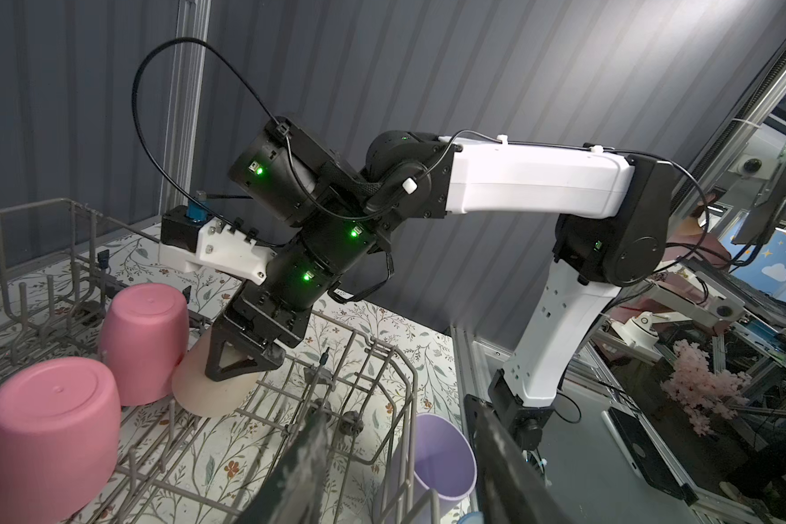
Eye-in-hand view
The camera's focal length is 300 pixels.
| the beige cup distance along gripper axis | 150 mm. |
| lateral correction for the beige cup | Left. |
